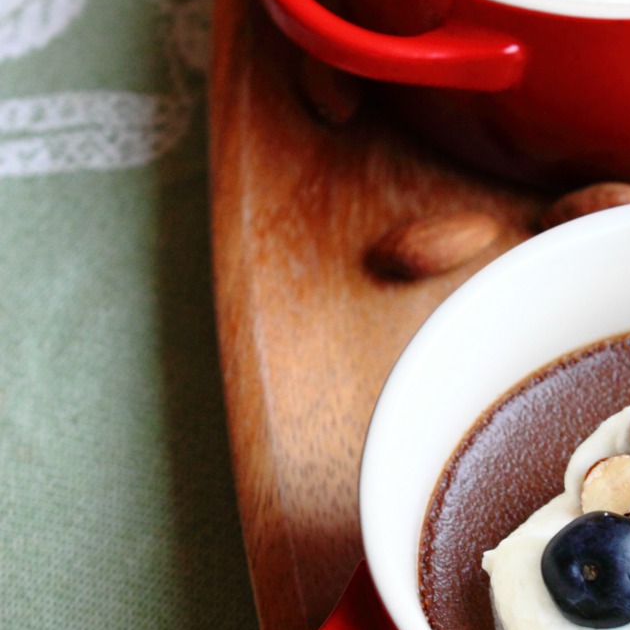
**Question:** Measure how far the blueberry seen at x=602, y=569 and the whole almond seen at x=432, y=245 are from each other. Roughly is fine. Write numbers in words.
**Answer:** four inches

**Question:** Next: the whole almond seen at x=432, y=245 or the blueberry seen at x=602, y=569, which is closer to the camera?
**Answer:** the blueberry

